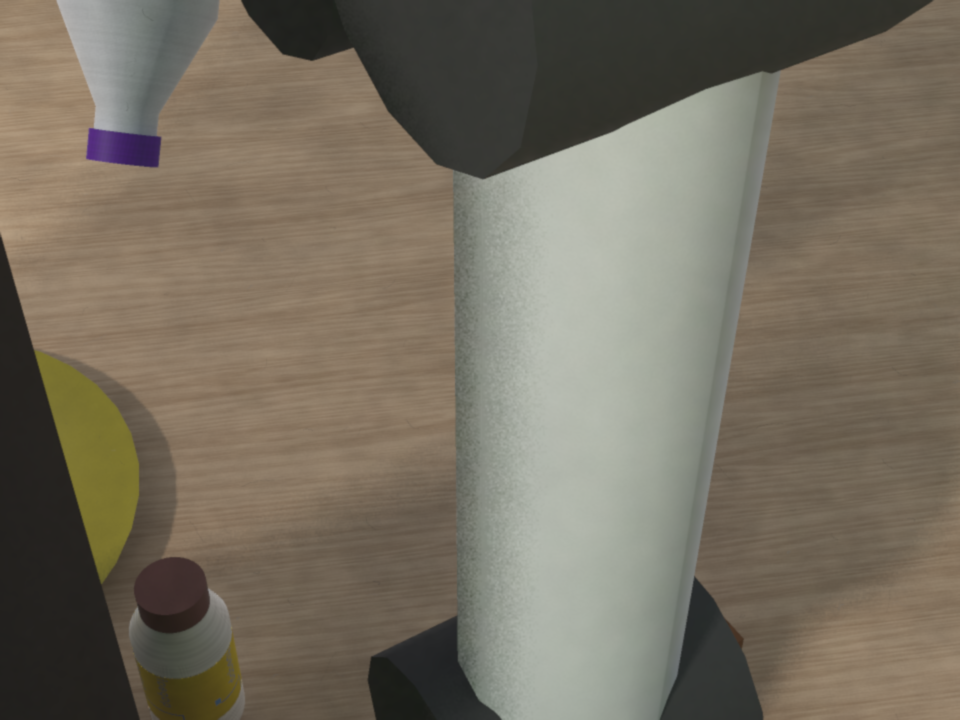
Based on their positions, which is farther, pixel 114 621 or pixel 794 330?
pixel 794 330

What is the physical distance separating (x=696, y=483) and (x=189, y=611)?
0.942 ft

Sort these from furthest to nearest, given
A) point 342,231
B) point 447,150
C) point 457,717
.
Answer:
1. point 342,231
2. point 457,717
3. point 447,150

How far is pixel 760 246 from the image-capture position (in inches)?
36.83

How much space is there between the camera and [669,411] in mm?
389

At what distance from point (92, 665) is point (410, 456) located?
0.305 m

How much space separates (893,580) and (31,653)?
0.445 m

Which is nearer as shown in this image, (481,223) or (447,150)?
(447,150)

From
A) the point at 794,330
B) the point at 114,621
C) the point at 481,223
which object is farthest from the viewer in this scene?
the point at 794,330

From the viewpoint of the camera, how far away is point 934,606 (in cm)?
74.6

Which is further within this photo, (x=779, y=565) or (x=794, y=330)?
(x=794, y=330)

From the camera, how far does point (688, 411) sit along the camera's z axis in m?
0.396

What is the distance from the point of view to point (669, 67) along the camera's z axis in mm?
295

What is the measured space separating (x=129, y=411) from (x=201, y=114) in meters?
0.272

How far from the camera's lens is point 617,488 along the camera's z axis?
40.5cm

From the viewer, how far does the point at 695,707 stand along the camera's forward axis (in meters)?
0.519

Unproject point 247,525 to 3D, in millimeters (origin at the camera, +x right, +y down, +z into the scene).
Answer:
(-118, 84, 782)

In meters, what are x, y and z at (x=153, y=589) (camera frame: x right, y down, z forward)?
(-0.136, 0.095, 0.643)

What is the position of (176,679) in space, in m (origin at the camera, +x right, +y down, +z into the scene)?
(-0.129, 0.136, 0.655)

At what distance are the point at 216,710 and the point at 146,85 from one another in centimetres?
27.2

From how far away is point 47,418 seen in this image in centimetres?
46.9

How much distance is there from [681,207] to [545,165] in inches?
1.27

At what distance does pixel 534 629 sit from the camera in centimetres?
45.4
